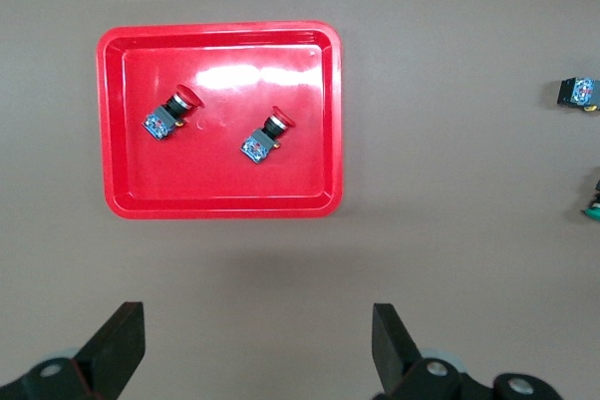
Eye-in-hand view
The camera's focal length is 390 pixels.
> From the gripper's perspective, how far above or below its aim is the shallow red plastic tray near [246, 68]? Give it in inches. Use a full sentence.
Looking through the wrist camera, the vertical separation between the gripper's forward line and the shallow red plastic tray near [246, 68] is 6.4 in up.
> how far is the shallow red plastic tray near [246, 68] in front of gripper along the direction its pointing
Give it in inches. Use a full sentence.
Along the tool axis, the shallow red plastic tray near [246, 68] sits beyond the tool tip by 15.4 in.
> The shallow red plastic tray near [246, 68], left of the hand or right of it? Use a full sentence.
To reach the shallow red plastic tray near [246, 68], the hand has to go left.
